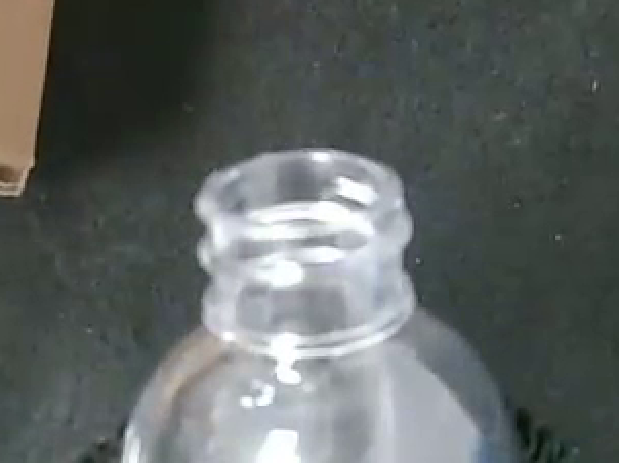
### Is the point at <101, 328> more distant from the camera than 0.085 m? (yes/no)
yes

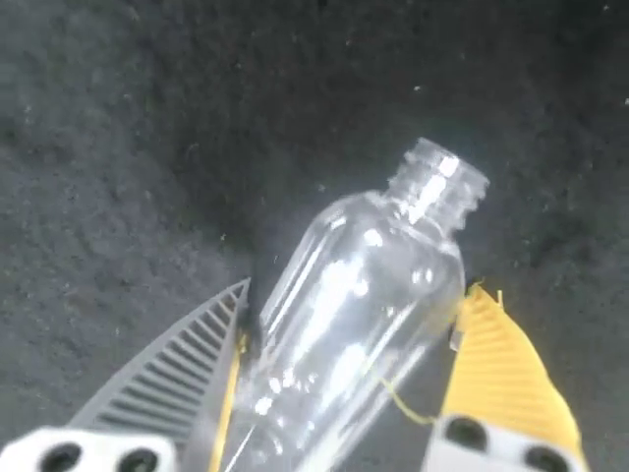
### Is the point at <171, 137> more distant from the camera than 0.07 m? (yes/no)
yes

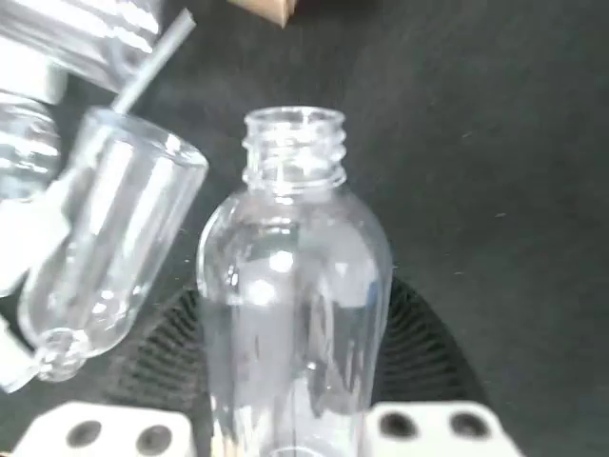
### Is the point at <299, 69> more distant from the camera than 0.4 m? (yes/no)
no

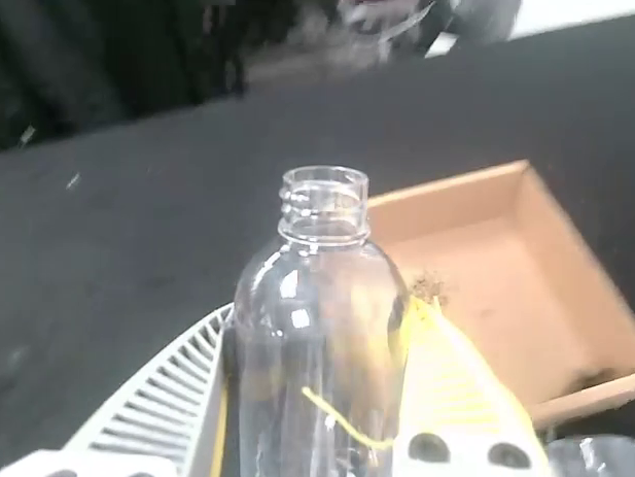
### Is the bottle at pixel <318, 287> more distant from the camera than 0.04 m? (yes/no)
yes

